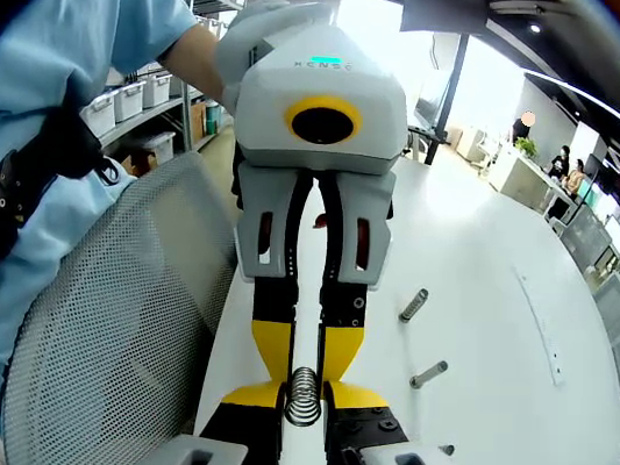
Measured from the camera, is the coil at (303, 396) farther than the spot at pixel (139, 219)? No
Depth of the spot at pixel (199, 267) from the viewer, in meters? I'd estimate 0.295 m.
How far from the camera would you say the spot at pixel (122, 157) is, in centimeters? Maybe 128.4 cm.
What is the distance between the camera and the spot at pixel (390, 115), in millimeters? About 79 mm.
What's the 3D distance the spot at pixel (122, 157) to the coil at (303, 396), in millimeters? That's roughly 1845 mm.
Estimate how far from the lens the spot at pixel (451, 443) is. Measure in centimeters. Maybe 16.6 cm.
